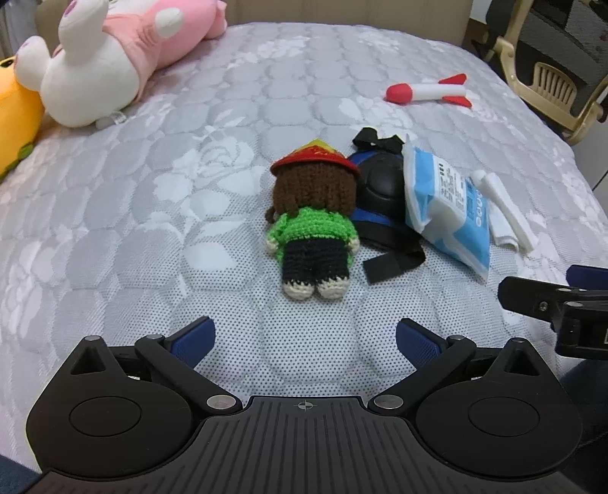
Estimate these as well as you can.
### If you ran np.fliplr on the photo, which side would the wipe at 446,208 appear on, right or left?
left

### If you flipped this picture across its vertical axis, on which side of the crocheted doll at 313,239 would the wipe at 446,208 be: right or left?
left

